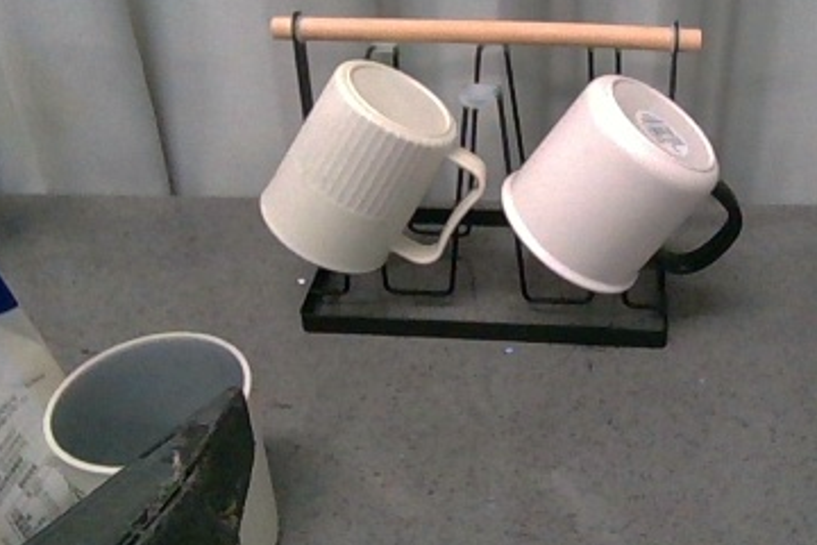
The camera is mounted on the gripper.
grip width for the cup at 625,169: 11.2 centimeters
